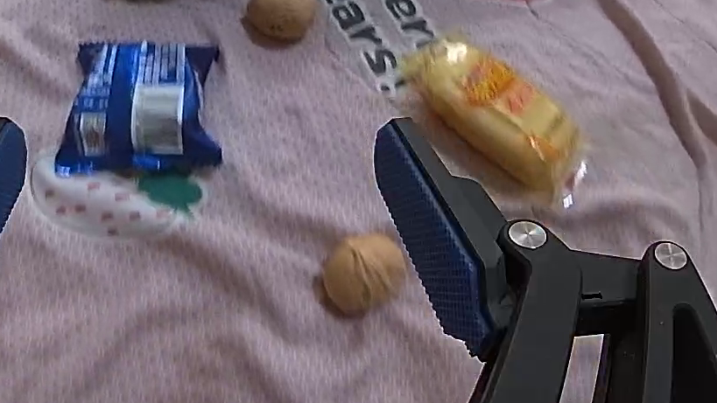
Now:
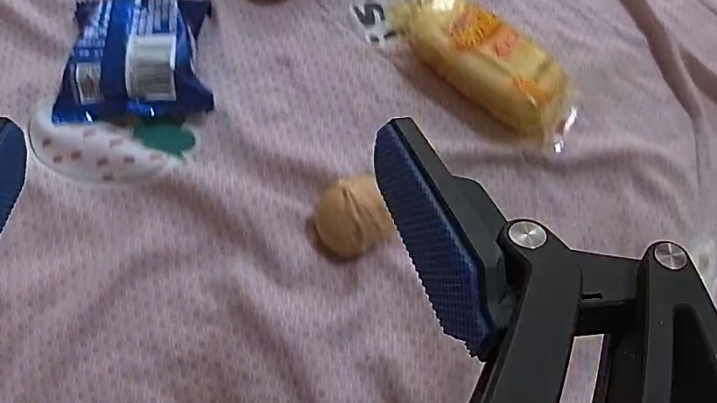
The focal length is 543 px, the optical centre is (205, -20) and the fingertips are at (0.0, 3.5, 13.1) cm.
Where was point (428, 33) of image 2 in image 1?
[441, 86]
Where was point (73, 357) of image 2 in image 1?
out of view
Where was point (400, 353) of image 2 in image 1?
out of view
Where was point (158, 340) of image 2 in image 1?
[163, 395]
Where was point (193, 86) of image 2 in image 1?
[201, 141]
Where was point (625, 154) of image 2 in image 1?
[631, 206]
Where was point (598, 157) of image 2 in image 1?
[605, 210]
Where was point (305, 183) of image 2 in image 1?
[313, 238]
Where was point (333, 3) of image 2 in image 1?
[343, 49]
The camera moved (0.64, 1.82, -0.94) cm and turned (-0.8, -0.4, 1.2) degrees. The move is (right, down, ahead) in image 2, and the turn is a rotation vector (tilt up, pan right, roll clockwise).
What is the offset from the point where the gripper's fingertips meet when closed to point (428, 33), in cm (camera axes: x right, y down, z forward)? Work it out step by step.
In image 1: (441, 86)
Lens distortion: too large to triangulate
Depth by eye ≈ 23.5 cm
Right of the camera ≈ 10.3 cm
Down from the camera ≈ 2.5 cm
From the fingertips = (right, down, depth) − fingertips = (10.3, 2.5, 23.5) − (0.0, 3.5, 13.1) = (10.3, -1.0, 10.4) cm
Between the fingers? no
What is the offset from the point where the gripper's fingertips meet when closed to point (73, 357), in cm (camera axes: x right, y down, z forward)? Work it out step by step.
In image 1: out of view, so can't triangulate
Depth by eye ≈ 16.2 cm
Right of the camera ≈ -4.9 cm
Down from the camera ≈ 14.1 cm
From the fingertips = (right, down, depth) − fingertips = (-4.9, 14.1, 16.2) − (0.0, 3.5, 13.1) = (-4.9, 10.6, 3.1) cm
Between the fingers? no
